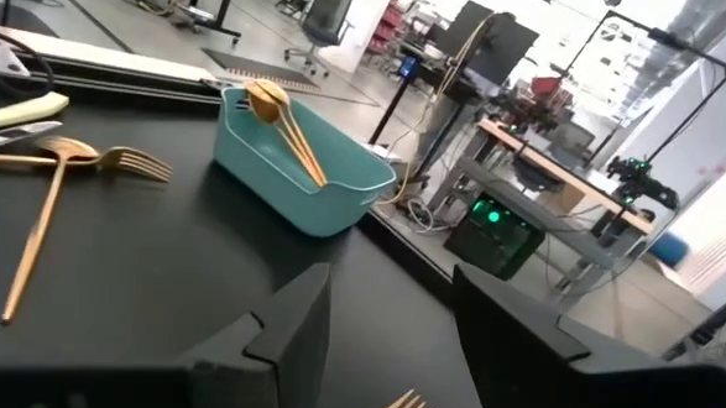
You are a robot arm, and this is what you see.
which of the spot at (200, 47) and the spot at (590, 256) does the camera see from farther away spot at (200, 47)
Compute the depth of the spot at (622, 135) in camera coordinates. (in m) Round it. 3.4
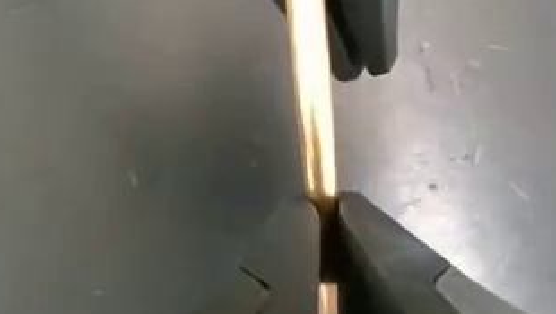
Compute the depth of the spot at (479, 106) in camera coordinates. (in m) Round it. 0.2
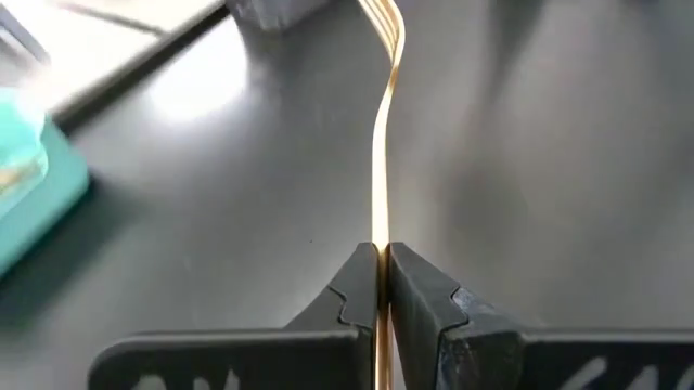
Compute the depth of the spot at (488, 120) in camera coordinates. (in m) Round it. 0.3
